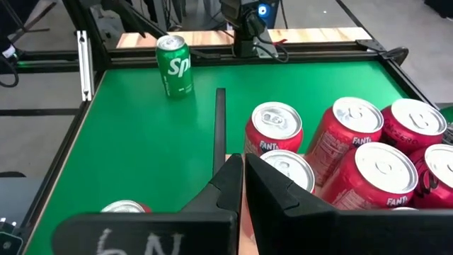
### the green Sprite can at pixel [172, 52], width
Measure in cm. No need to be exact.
6 cm

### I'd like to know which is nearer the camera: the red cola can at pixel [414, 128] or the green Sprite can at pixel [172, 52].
The red cola can is nearer.

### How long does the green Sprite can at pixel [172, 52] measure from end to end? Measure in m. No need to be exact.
My estimate is 0.13 m.

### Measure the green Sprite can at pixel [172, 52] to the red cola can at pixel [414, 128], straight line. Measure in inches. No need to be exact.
Best guess: 15 in.

